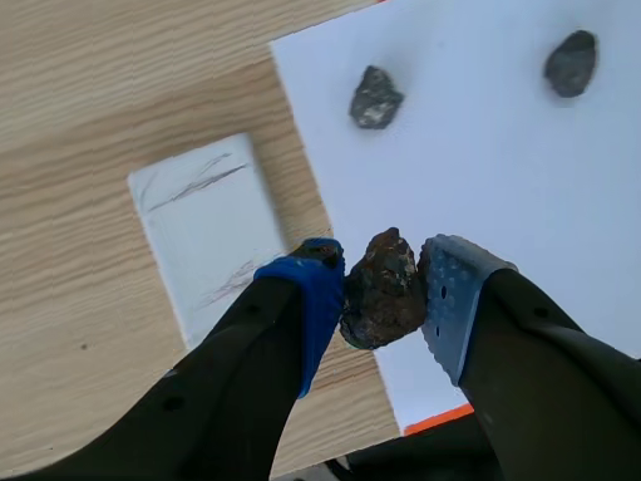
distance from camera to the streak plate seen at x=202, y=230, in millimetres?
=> About 238 mm.
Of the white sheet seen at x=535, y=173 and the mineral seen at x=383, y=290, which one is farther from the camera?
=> The white sheet.
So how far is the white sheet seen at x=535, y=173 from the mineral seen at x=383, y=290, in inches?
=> About 6.1 in.
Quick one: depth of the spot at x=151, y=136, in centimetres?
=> About 25.3 cm.
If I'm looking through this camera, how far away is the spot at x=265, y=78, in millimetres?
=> About 250 mm.
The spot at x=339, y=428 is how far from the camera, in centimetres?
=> About 25.0 cm.
